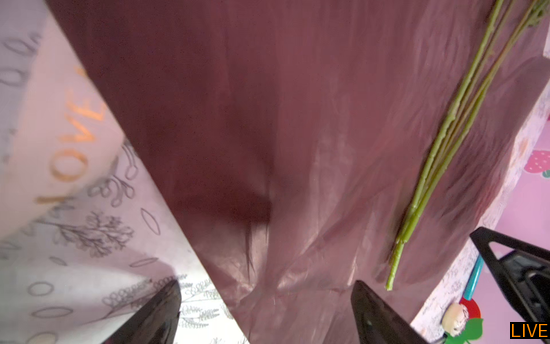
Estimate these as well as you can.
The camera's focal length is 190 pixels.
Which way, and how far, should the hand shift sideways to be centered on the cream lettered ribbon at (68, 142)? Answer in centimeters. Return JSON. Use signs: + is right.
{"right_cm": -7}
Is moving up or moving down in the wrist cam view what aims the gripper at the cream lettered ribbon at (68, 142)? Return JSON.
{"answer": "up"}
